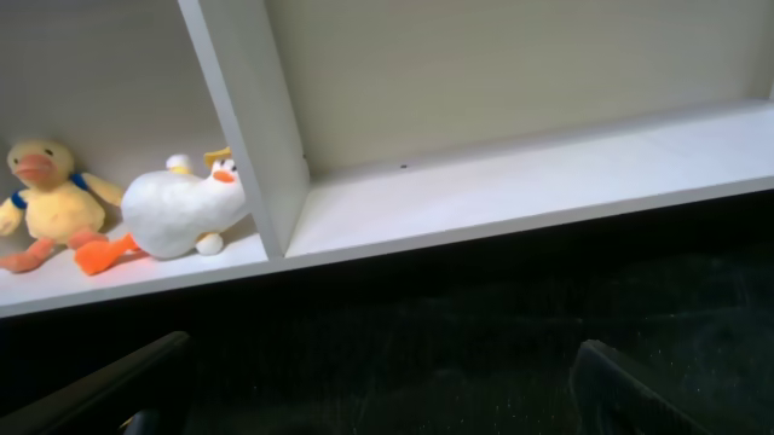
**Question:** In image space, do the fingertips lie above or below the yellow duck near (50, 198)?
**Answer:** below

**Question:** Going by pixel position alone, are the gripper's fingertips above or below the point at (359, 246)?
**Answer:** below

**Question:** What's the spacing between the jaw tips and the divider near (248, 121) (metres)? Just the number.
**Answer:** 0.24

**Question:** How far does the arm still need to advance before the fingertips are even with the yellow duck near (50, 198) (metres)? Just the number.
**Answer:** 0.27

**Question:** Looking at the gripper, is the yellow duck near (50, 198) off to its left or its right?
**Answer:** left

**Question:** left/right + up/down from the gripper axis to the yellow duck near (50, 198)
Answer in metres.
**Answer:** left 0.33 / down 0.09

